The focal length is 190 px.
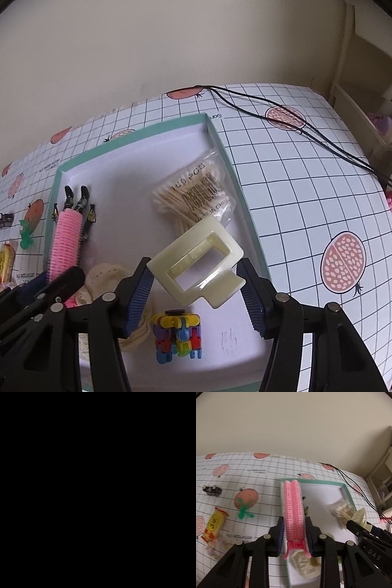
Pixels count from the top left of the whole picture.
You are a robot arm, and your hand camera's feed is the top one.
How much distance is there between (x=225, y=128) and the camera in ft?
0.79

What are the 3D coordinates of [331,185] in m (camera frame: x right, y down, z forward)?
(0.163, -0.016, 0.180)

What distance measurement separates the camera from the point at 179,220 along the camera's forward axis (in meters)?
0.16

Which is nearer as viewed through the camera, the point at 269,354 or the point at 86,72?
the point at 269,354

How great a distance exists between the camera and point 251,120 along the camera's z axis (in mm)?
244

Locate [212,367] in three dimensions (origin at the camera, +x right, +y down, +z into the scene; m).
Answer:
(0.015, 0.150, 0.110)

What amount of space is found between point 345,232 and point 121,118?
375 mm

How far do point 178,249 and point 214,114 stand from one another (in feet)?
0.73

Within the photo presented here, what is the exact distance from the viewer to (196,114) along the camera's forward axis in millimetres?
218

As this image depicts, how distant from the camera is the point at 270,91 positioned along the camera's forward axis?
279 mm

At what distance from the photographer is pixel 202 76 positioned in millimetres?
331

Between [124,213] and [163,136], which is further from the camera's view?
[163,136]

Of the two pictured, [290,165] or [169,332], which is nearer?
[169,332]

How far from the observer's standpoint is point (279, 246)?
15.9cm

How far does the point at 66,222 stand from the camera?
14.0 cm

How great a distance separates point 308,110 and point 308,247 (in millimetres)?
231

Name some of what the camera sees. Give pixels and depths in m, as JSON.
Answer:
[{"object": "colourful block toy", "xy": [178, 336], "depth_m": 0.102}, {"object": "pink hair roller clip", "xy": [65, 241], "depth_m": 0.131}]

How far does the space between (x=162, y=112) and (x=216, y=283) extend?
271 mm
